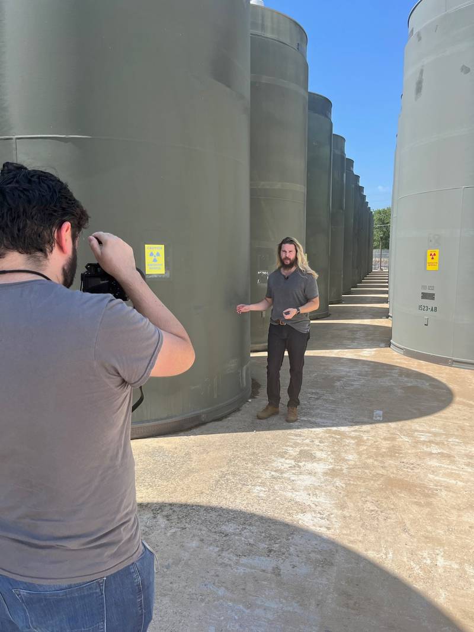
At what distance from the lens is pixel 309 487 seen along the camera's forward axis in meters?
3.78

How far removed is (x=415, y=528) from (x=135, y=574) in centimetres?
257

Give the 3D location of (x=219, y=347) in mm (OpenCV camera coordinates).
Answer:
(-194, 354, 5285)

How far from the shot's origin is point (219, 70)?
4906 millimetres

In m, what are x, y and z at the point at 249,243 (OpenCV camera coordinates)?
(0.15, -0.90, 5.88)

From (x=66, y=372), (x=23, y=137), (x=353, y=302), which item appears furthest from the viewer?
(x=353, y=302)

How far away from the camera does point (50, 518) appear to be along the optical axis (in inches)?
46.4

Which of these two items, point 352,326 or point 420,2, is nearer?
point 420,2

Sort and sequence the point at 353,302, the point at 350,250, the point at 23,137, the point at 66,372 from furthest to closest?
the point at 350,250, the point at 353,302, the point at 23,137, the point at 66,372

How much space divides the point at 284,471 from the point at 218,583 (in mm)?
1483

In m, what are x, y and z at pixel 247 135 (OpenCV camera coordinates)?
(0.12, -2.13, 5.64)

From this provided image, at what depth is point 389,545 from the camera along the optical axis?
121 inches

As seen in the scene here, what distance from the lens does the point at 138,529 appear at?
1.38m

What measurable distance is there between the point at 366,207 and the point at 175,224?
106 feet

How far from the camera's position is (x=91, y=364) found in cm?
113

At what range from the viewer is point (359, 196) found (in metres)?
28.3

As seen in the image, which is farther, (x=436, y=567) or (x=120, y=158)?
(x=120, y=158)

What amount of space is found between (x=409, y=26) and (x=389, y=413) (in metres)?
7.30

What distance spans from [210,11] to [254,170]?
4.47m

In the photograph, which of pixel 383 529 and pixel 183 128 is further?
pixel 183 128

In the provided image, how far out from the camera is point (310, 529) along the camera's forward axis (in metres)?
3.22

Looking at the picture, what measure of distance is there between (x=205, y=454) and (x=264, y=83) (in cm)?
735

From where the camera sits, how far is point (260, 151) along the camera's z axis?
358 inches
